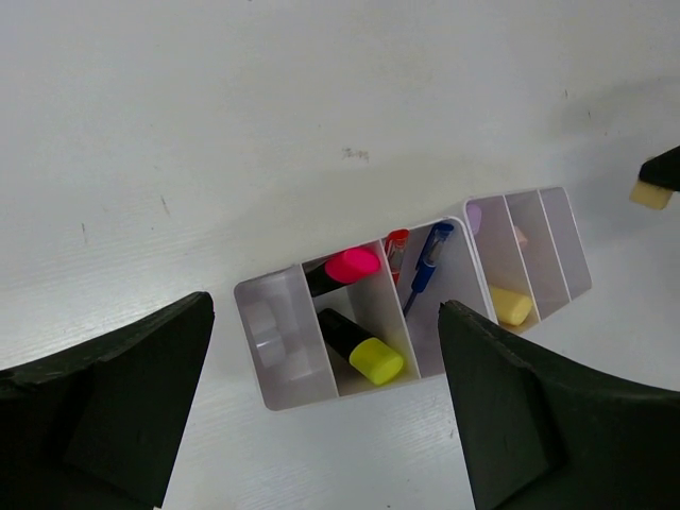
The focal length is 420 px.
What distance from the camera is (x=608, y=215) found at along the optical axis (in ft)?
1.492

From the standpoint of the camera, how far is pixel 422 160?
40.7 centimetres

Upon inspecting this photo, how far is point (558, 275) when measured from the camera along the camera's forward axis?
0.327 meters

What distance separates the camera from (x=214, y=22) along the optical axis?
1.221 ft

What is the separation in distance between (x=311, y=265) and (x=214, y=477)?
19.3 centimetres

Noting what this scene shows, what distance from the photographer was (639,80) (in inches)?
19.20

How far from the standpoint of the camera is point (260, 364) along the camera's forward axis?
1.052 ft

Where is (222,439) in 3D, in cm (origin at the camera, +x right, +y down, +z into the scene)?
(-9.5, 14.6, 33.6)

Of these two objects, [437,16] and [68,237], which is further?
[437,16]

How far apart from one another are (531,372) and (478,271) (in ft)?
0.609

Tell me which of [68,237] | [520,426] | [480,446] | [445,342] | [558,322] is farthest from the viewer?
[558,322]

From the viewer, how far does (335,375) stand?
12.47 inches

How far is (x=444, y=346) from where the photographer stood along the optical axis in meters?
0.141

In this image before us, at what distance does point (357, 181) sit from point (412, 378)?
195 millimetres

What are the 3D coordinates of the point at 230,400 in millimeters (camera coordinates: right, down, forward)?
(-90, 116, 341)

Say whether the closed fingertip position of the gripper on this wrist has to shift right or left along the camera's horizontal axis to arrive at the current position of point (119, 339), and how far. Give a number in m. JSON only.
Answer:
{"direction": "left", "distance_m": 0.047}

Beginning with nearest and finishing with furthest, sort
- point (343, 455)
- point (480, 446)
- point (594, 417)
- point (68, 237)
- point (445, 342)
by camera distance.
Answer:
1. point (594, 417)
2. point (480, 446)
3. point (445, 342)
4. point (68, 237)
5. point (343, 455)

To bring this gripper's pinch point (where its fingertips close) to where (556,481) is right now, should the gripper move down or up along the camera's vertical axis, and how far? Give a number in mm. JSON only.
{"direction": "down", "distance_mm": 21}

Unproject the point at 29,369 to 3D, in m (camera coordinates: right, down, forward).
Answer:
(-0.061, 0.022, 0.080)

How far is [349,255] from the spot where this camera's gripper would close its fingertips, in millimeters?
120

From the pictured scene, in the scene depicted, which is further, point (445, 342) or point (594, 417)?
point (445, 342)

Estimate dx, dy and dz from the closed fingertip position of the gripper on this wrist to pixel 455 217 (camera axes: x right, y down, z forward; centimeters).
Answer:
(7.8, -4.2, 11.1)

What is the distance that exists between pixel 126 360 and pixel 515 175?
424 mm

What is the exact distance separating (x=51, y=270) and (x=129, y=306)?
0.064 m

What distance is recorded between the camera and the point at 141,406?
99 mm

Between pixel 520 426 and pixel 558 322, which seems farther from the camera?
pixel 558 322

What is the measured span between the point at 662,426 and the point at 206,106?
38.2 centimetres
